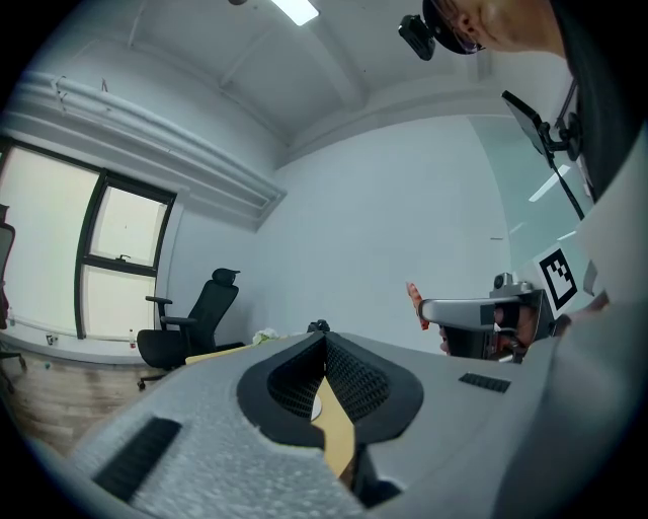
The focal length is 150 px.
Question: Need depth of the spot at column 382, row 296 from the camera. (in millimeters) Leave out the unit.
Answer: 977

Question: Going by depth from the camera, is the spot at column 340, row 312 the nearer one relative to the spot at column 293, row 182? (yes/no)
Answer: yes

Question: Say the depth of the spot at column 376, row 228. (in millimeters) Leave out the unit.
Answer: 1072

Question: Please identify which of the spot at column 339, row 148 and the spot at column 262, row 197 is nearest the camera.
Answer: spot at column 339, row 148

